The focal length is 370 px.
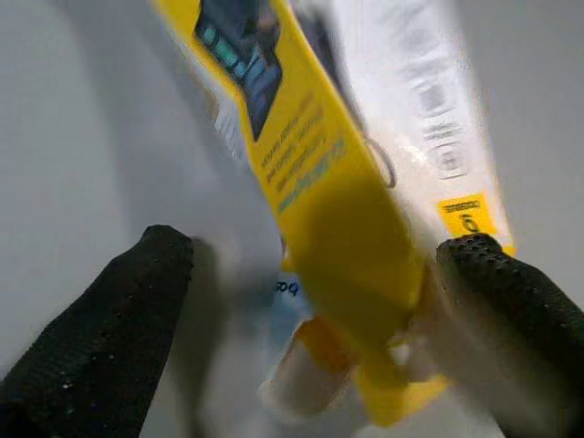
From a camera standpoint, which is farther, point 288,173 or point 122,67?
point 122,67

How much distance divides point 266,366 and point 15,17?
12.9cm

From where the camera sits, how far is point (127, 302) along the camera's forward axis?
0.217 feet

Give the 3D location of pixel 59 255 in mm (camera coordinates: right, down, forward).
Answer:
(-58, 10, 91)

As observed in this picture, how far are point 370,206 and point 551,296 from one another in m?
0.039

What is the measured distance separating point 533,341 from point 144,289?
7.5cm

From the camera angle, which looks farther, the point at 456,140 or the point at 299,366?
the point at 456,140

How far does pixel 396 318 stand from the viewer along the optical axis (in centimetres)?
8.6

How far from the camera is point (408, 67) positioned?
0.116 m

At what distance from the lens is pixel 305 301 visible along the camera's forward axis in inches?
3.94

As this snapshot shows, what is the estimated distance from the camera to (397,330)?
3.43 inches

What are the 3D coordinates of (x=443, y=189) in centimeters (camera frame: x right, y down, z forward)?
(4.8, -0.8, 11.8)

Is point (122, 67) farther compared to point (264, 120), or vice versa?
point (122, 67)

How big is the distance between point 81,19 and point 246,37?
2.78 inches

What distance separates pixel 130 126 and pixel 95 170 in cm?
1.8

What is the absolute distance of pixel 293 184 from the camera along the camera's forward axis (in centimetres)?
9.3

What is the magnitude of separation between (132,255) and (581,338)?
3.34 inches

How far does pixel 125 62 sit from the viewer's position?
0.391 feet

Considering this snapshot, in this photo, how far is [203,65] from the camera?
0.100 metres

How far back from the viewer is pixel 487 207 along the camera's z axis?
125 mm

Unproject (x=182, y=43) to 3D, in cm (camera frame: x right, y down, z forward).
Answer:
(-3.0, -4.7, 10.0)
